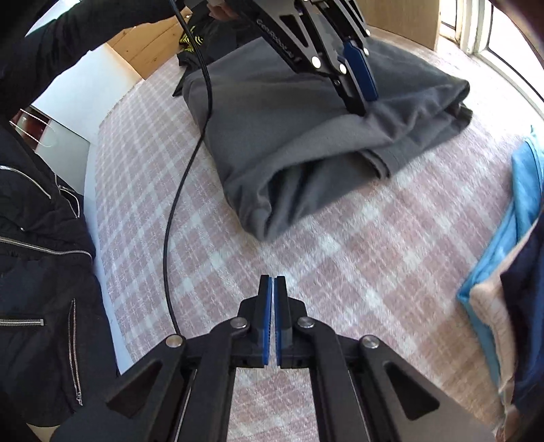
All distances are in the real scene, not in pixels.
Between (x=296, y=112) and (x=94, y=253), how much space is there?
395 millimetres

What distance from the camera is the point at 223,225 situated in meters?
0.194

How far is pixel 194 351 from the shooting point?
0.063 metres

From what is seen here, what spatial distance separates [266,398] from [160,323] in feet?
0.447

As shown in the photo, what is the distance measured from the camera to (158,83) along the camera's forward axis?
0.410 meters

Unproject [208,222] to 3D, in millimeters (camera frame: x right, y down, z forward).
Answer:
(-64, -6, 202)

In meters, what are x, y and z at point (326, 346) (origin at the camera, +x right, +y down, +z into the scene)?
(0.018, 0.040, 0.061)

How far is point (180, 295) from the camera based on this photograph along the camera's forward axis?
0.624ft

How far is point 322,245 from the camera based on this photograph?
0.158 m

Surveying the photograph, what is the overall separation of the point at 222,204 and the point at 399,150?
0.172 m

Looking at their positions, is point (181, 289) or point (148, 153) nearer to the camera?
point (181, 289)

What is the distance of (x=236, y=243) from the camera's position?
184 millimetres

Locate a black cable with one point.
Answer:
(179,190)

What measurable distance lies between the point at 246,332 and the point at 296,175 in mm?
123

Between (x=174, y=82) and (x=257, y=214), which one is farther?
(x=174, y=82)

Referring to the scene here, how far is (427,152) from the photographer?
0.145 m

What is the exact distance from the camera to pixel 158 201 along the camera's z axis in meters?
0.240

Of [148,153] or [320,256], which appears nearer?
[320,256]
